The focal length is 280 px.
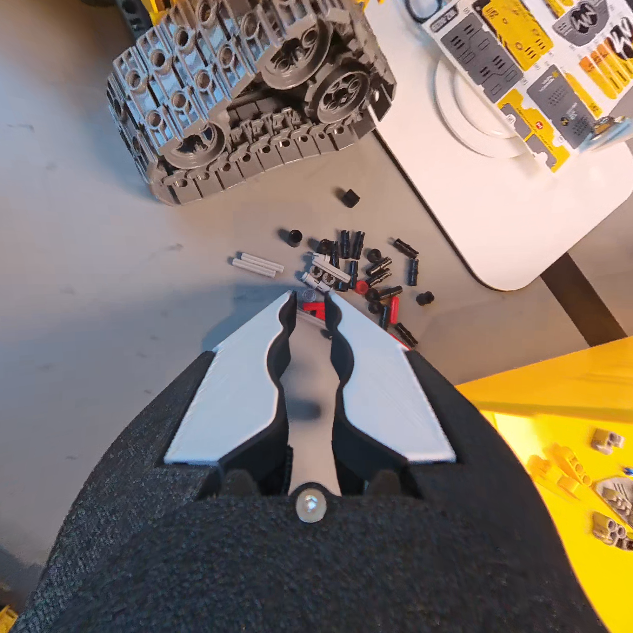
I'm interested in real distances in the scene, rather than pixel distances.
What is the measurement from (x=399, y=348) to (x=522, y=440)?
14.2 cm

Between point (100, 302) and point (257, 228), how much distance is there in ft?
0.290

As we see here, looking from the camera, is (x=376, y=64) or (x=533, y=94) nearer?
(x=376, y=64)

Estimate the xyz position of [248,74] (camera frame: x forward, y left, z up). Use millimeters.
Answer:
(98, 23, 82)

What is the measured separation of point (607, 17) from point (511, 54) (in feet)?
0.406

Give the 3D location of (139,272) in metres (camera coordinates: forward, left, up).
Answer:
(0.146, 0.092, 0.022)

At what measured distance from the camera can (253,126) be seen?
0.503ft

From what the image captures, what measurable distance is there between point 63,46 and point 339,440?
23.3 cm

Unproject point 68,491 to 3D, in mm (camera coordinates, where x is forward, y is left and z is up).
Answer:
(130, 116, -83)

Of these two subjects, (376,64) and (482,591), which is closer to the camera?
(482,591)

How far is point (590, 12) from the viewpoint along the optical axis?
0.225m

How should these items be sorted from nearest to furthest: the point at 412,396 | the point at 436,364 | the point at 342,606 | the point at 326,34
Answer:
the point at 342,606, the point at 412,396, the point at 326,34, the point at 436,364

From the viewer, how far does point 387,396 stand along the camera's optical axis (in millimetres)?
78

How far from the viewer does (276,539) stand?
0.046m

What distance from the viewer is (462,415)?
73mm

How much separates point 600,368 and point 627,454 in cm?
11.3

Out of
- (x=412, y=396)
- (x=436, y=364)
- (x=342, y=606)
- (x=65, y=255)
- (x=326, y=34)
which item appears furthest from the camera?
(x=436, y=364)

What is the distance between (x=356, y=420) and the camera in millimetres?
71

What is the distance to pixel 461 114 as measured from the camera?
0.604 ft

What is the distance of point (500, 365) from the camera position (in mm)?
181

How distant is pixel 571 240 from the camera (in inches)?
7.74

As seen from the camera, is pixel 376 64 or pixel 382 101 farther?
pixel 382 101

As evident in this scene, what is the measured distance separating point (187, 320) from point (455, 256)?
16.6 cm
